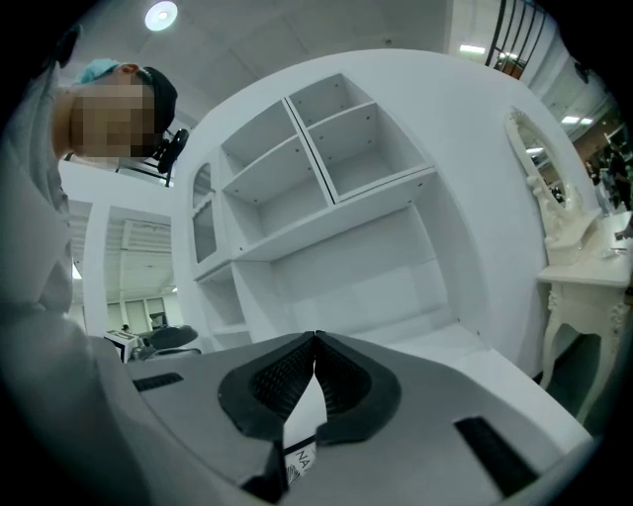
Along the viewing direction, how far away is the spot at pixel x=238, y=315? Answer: 722 mm
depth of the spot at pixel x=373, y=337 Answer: 543 mm
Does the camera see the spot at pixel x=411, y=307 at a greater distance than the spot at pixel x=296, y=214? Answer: no
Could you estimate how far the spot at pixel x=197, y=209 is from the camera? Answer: 593 mm
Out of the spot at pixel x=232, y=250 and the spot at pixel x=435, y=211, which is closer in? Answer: the spot at pixel x=435, y=211
